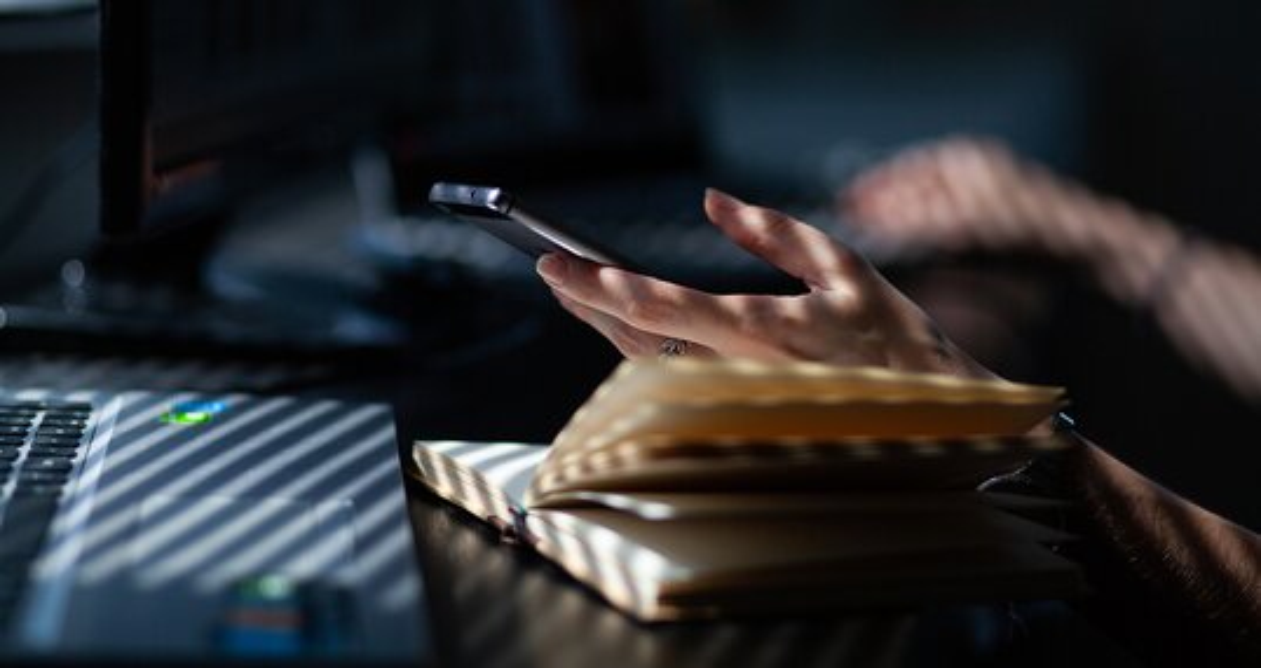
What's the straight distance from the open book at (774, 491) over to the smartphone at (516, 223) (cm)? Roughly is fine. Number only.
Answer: 17
